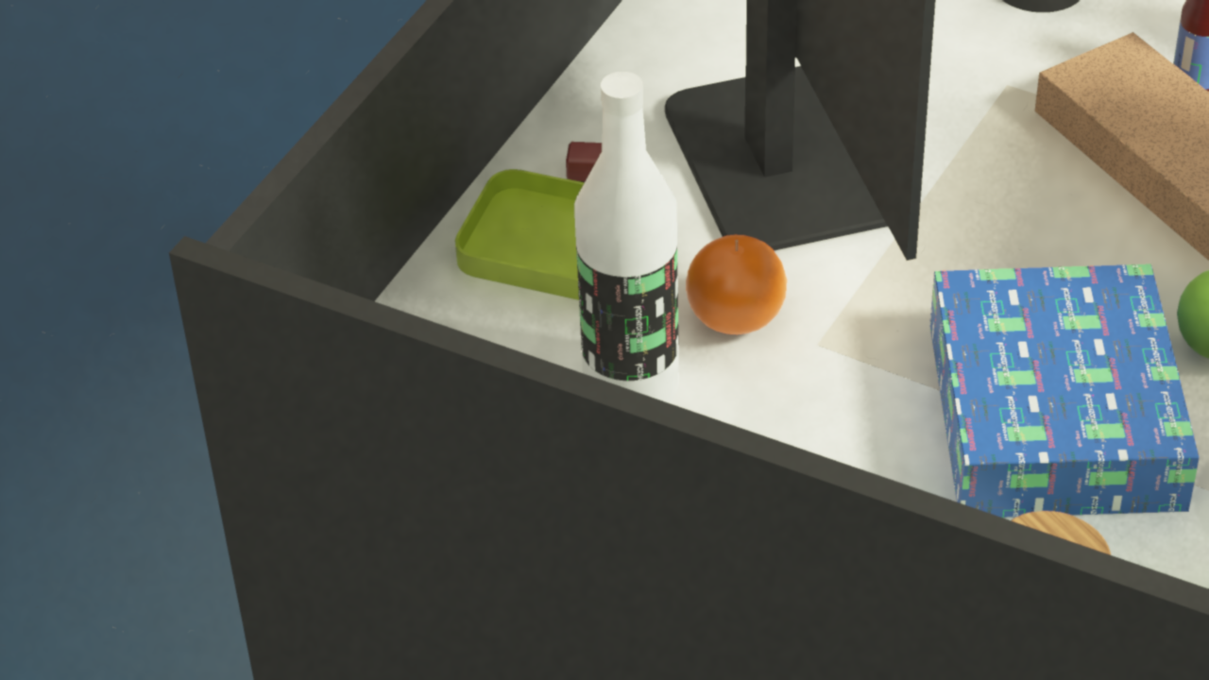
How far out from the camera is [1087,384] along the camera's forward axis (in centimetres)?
194.4

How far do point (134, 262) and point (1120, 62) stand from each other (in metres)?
1.599

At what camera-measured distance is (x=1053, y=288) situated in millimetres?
2021

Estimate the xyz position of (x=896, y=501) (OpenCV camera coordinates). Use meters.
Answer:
(0.187, 0.103, 1.649)

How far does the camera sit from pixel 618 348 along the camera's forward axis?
6.456 feet

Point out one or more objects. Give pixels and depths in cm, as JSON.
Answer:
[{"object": "monitor", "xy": [798, 151], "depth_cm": 222.6}, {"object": "box", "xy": [1061, 391], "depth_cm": 194.0}]

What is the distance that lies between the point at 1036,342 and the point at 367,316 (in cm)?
53.1

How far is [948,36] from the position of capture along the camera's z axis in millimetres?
2351

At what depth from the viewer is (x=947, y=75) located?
2.311 metres

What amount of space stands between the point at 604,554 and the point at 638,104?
1.053ft

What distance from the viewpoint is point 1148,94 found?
2.212 metres

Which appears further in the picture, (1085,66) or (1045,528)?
(1085,66)

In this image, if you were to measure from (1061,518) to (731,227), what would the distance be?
1.656 ft

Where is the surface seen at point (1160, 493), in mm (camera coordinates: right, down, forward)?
(412, 114, 1915)

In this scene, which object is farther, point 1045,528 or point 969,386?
point 969,386

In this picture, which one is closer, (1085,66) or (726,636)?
(726,636)

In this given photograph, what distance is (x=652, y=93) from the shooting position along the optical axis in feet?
7.563

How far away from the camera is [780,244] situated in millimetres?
2145
